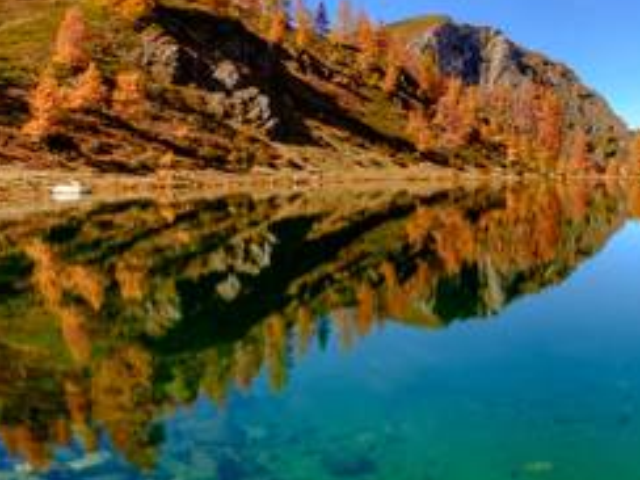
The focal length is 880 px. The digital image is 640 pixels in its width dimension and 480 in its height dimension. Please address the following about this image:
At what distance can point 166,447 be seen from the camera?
754 inches

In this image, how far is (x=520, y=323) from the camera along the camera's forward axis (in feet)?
104

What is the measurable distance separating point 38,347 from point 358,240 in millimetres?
30522

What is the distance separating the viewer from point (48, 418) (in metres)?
21.0

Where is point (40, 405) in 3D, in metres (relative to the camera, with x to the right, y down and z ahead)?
(-5.59, 3.72, 21.93)

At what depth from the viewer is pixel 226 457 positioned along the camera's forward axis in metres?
18.5

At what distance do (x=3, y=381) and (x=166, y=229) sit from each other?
122ft

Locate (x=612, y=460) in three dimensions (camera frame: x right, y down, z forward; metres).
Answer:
(5.86, 4.45, 16.70)

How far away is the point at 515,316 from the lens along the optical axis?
33.2 m

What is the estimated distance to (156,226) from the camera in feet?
205

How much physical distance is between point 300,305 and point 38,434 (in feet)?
51.0

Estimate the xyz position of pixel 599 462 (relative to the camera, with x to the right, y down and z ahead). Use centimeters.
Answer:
(556, 446, 1663)

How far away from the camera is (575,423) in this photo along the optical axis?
63.9ft

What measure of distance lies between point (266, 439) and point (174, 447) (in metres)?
1.78

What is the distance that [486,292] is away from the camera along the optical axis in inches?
1492

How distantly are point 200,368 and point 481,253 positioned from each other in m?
27.5

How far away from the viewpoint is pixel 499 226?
66517 millimetres

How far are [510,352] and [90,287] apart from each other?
18.0 metres
